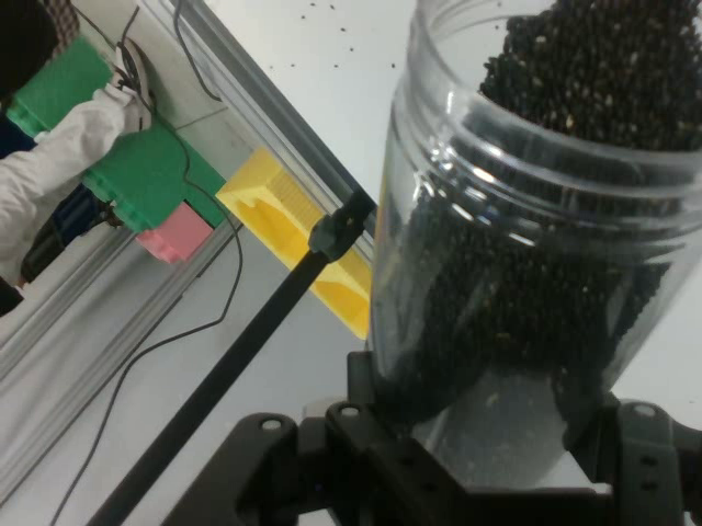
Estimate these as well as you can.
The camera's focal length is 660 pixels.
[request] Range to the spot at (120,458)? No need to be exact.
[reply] Somewhere near 155 centimeters.
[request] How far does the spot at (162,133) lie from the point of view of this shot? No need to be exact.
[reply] Around 192 centimeters.
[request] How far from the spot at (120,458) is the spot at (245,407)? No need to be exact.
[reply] Around 45 centimeters, point to point.
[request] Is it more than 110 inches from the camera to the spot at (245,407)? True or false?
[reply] false
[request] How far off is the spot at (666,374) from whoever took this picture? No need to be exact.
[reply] The depth is 50 centimeters.
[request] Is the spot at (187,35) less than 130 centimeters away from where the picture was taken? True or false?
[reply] true
